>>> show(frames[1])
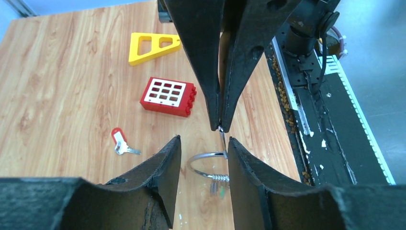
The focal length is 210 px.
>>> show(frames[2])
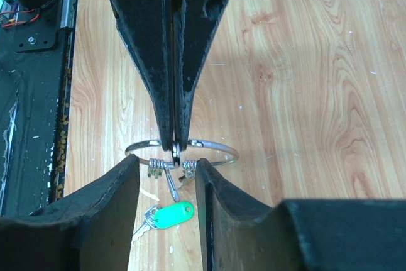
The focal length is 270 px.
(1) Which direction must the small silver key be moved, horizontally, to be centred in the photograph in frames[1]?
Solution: right
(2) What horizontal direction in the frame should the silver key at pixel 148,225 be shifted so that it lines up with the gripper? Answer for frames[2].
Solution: right
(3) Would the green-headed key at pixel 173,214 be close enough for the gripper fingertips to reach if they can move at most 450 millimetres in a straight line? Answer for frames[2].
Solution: yep
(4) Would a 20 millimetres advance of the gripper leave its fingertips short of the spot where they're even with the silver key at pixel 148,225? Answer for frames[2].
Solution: yep
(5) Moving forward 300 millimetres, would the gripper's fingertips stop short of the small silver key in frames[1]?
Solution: nope
